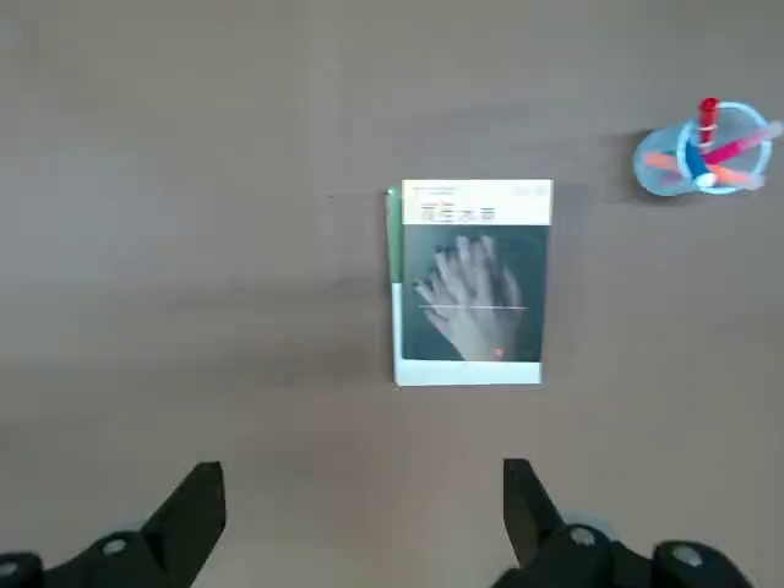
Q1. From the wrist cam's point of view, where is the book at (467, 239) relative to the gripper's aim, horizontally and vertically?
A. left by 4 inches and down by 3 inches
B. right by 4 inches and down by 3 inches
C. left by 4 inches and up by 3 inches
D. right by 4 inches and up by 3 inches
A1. D. right by 4 inches and up by 3 inches

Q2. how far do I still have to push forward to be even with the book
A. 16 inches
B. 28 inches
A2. A. 16 inches

